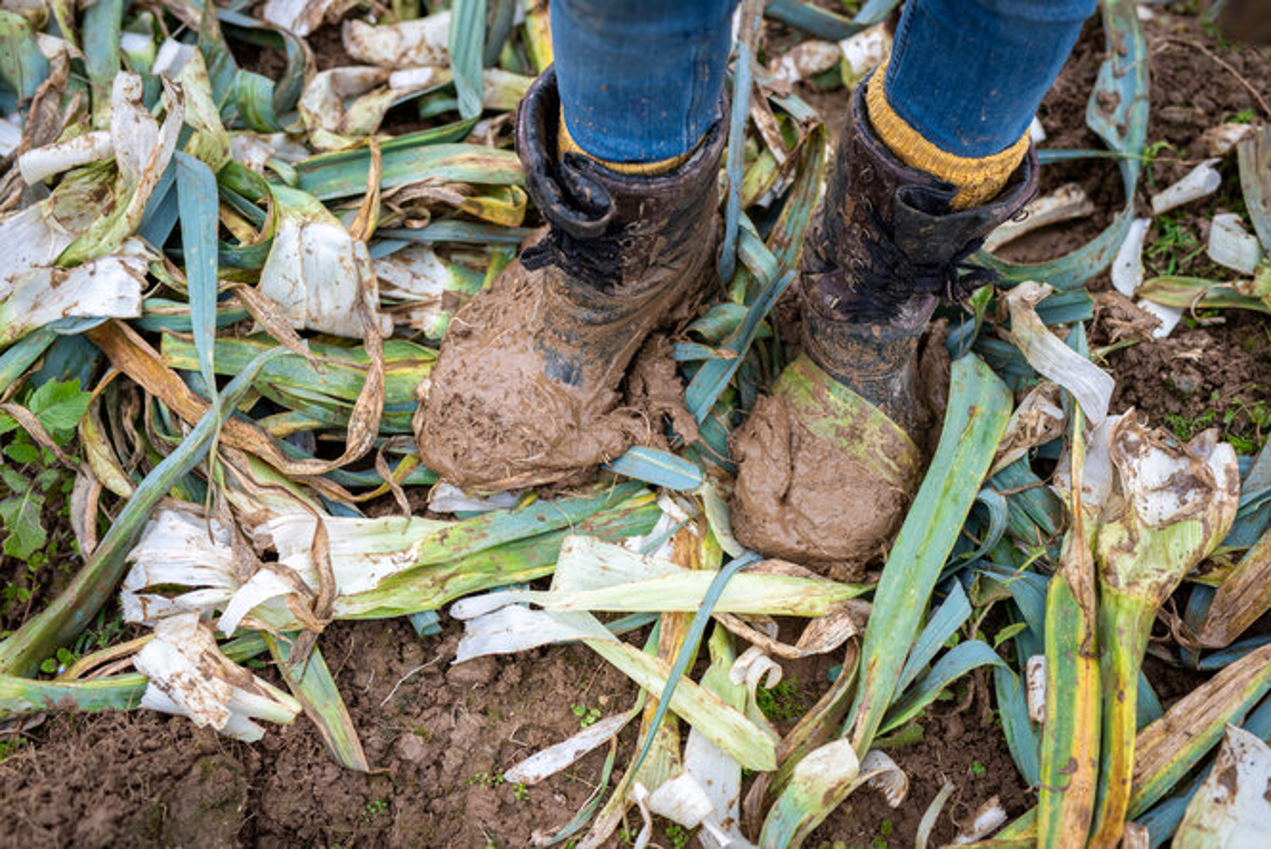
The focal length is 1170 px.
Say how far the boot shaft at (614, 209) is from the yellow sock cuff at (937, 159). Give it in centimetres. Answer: ~17.9 centimetres
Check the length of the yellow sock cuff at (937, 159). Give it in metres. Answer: ~0.087 metres
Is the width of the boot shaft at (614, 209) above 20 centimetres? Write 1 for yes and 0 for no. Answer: 0
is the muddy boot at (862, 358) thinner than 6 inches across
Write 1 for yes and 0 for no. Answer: 1
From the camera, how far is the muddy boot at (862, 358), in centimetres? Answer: ~77.4 centimetres
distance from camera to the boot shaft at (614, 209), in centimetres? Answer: ~66.1 centimetres
